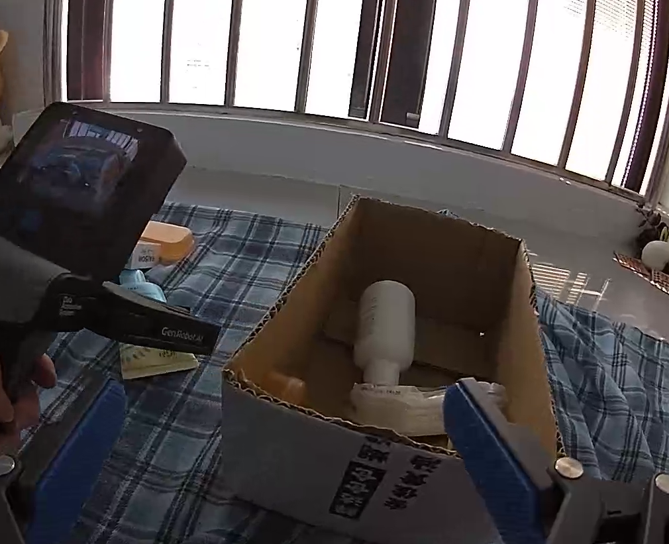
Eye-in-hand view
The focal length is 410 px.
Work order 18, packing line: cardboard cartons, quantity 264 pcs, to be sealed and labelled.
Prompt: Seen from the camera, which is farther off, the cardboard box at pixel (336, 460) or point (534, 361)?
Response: point (534, 361)

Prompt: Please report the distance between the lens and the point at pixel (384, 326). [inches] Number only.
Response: 10.0

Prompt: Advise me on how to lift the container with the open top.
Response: Support it from underneath with both hands and keep it level so nothing inside tips out.

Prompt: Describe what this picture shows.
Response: An open cardboard box holding a white bottle and other items sits on a blue plaid cloth near a barred window, with gripper jaws in the foreground and a hand-held device with a screen on the left.

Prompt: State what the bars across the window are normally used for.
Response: Security and preventing falls

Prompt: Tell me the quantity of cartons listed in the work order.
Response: The work order lists 264 pcs of cardboard cartons.

